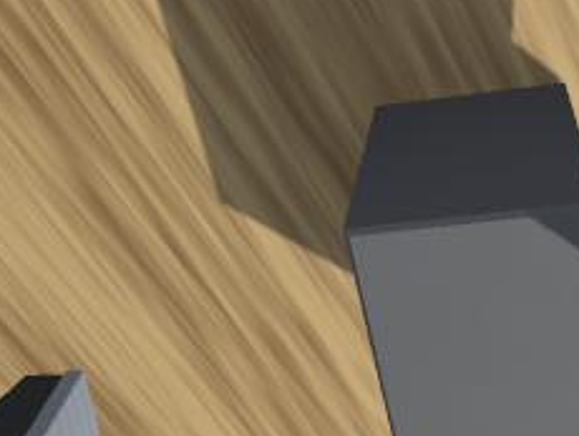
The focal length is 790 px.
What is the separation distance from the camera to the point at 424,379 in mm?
119

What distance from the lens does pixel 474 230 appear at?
104 mm

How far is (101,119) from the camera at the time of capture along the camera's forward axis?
6.24 inches

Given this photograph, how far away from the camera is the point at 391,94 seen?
0.14m

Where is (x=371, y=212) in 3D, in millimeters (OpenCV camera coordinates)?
(12, -1, 111)

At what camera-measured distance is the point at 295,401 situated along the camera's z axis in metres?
0.19

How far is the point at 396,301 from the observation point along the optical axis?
0.368 ft

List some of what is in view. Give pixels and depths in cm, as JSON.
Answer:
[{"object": "block", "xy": [484, 283], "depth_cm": 10.8}]

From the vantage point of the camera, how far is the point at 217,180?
16.1 centimetres

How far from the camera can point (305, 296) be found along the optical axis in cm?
17.1
